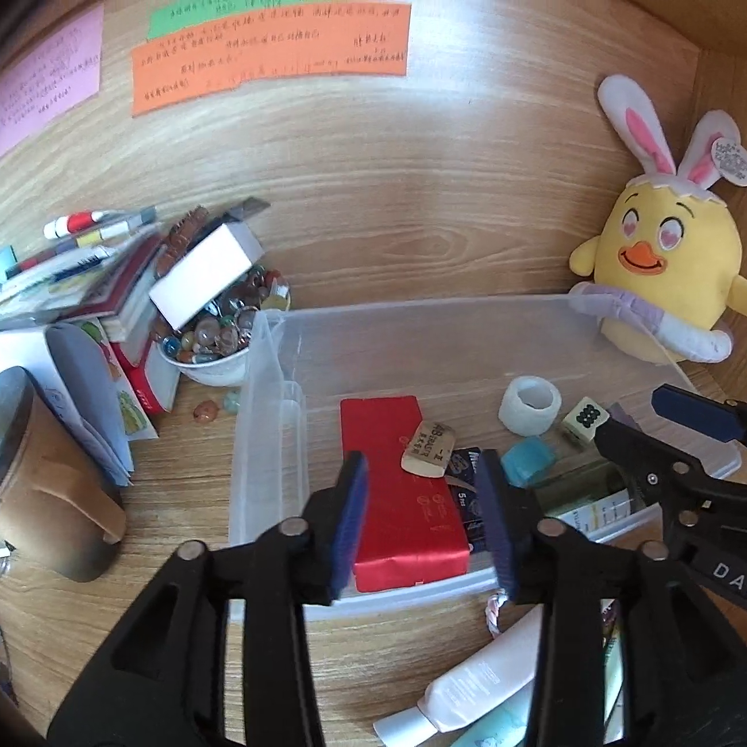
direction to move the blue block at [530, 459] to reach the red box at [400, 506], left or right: left
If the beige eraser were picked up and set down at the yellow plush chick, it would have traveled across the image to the right.
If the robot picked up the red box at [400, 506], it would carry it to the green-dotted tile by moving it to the right in the frame.
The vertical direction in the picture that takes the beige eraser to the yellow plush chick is up.
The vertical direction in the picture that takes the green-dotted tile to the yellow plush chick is up.
